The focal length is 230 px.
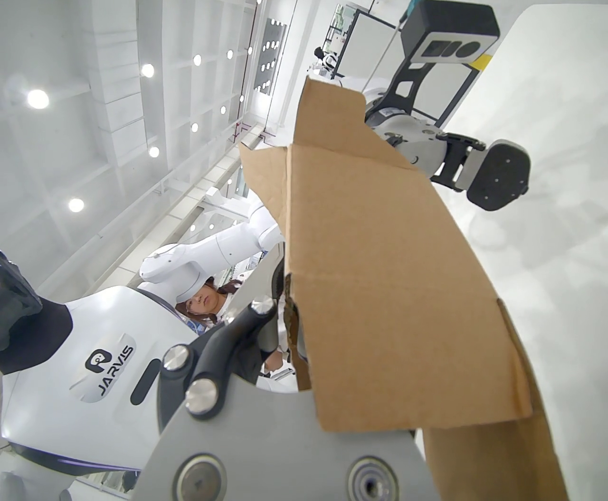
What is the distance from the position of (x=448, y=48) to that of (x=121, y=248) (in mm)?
5747

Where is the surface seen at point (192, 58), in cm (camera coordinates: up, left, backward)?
(354.3, 224.9, -434.2)

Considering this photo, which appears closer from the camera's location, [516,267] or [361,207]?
[361,207]

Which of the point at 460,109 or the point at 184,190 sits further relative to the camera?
the point at 184,190

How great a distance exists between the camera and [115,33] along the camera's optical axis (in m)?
3.199

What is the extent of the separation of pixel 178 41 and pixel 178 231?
3.763 metres

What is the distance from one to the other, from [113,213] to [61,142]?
144.7cm

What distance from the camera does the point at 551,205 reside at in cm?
22.5

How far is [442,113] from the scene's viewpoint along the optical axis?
45.20 inches

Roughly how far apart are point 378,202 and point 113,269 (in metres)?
5.700

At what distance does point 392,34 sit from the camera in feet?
3.709

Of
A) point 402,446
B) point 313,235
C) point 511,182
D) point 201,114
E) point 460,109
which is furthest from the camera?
point 201,114

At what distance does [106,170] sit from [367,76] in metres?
4.782

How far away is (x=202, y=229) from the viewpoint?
18.162ft

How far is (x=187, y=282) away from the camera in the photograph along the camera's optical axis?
53.6cm

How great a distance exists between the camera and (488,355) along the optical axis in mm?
57

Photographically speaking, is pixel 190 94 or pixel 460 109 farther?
pixel 190 94

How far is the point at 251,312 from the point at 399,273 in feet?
0.173

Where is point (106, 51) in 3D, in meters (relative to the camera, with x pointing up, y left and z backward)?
(2.887, 3.107, -3.206)

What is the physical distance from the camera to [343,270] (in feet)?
0.215

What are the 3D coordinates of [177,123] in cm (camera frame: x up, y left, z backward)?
(239.2, 270.9, -471.9)

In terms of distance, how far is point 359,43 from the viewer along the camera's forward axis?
1193 mm

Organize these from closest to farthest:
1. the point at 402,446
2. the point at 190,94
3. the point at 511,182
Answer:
1. the point at 402,446
2. the point at 511,182
3. the point at 190,94
